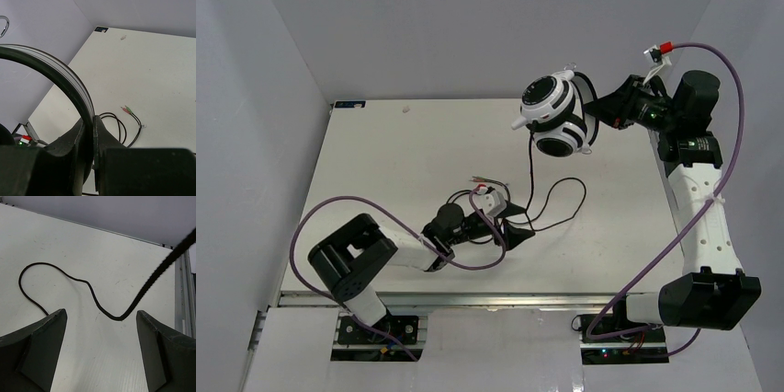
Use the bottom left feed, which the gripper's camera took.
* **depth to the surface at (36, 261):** 0.412 m
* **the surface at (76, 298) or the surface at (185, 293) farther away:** the surface at (185, 293)
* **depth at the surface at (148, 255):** 0.481 m
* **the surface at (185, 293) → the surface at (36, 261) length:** 0.388 m
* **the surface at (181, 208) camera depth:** 0.497 m
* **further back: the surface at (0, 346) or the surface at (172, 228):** the surface at (172, 228)
